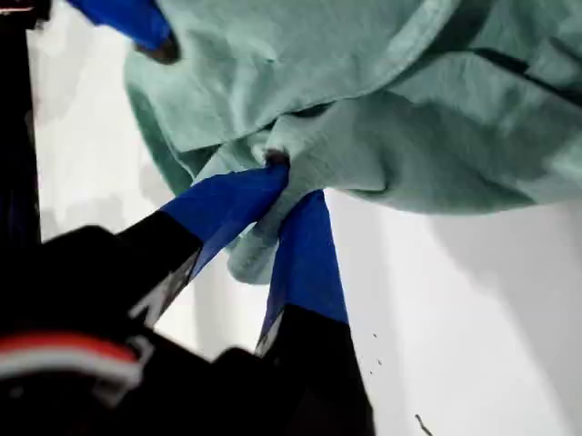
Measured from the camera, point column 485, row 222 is 0.217 m away.
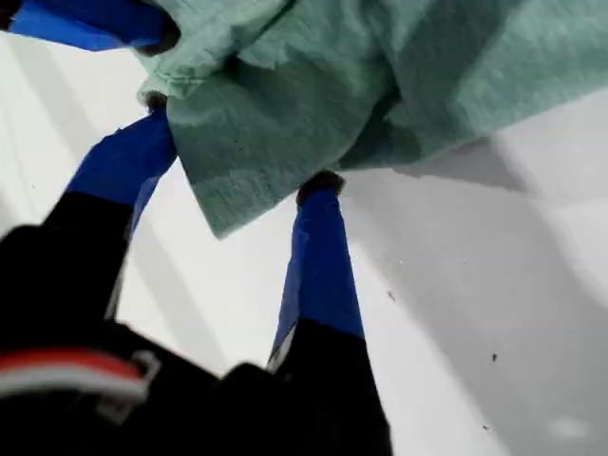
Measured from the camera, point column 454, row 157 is 0.154 m away.
